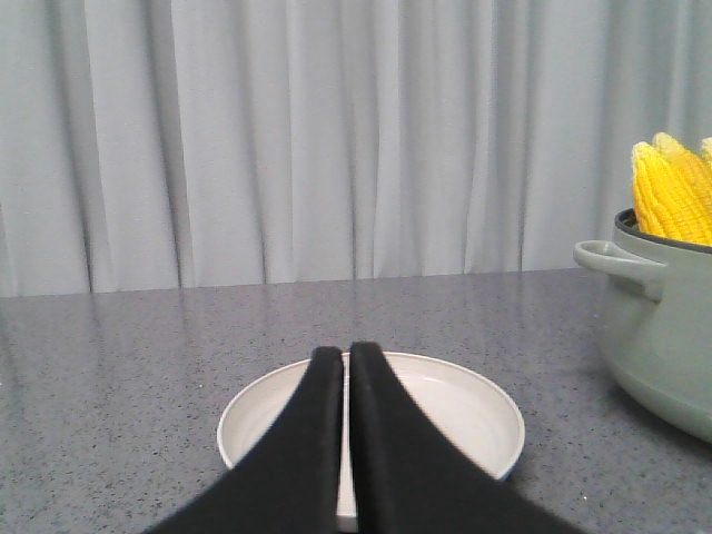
Per the wrist feed, pointing the jaws at the white plate at [480, 418] needs a move down.
Relative to the jaws, the side-to-side position of the corn at [672, 189] is 0.246m to the right.
The axial distance from the jaws to the white plate at [480, 418] is 0.203m.
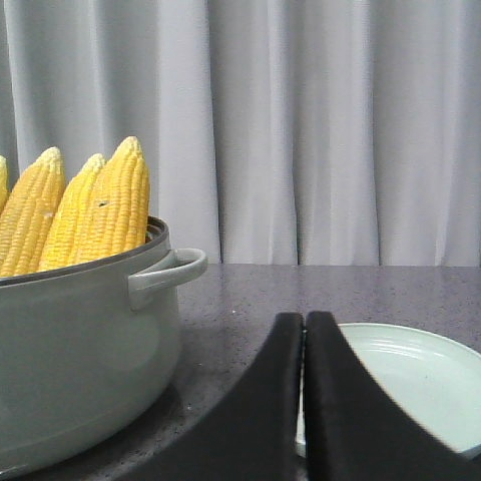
Per the wrist feed, pointing the jaws at the green plate at [446, 386] needs a move down.
Relative to the jaws, the side-to-side position of the green plate at [446, 386] is 0.111m to the right.
The axial distance from the jaws to the corn at [69, 215] is 0.293m.
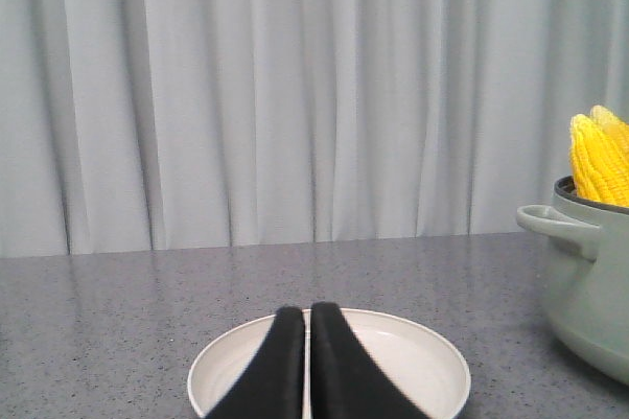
Per the wrist feed, pointing the jaws at the beige plate at [421, 364] needs a move down.
Relative to the jaws, the side-to-side position of the corn at [610, 161] is 0.246m to the right.
The axial distance from the jaws to the corn at [610, 161] is 0.294m.
